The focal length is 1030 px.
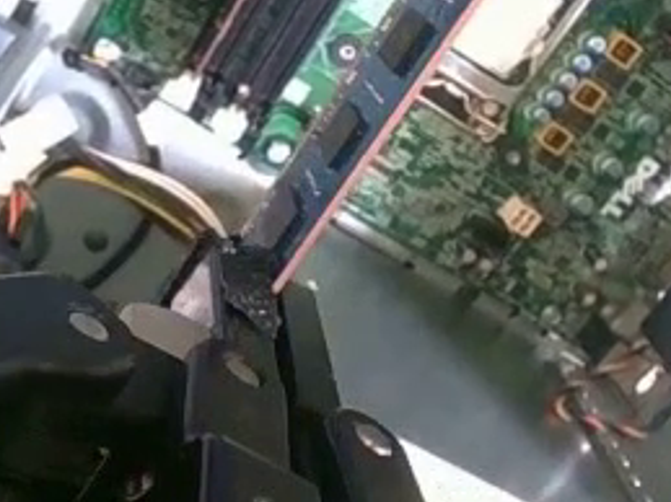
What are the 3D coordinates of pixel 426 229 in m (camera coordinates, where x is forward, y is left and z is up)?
(0.408, -0.034, 0.008)

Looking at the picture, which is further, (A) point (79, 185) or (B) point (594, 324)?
(B) point (594, 324)

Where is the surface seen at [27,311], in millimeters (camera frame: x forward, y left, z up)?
(105, 32, -6)

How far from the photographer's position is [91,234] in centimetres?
40.3

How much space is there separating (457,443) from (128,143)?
175 millimetres

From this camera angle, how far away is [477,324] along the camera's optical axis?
0.413 metres

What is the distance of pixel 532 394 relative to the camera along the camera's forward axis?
378 mm

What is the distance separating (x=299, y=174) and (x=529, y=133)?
0.777 ft

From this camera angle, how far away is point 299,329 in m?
0.147

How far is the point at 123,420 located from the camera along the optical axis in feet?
0.351

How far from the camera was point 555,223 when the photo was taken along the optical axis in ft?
1.337

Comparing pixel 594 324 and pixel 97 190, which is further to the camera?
pixel 594 324

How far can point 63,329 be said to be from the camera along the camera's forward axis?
0.348ft

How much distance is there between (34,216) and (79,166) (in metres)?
0.032

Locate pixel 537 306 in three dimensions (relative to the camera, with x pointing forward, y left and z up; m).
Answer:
(0.427, -0.080, -0.023)

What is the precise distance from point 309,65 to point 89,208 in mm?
101

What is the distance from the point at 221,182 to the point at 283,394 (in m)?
0.280

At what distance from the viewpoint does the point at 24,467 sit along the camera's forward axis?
0.102 m

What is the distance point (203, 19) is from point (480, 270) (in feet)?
0.479

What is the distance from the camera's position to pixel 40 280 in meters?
0.112
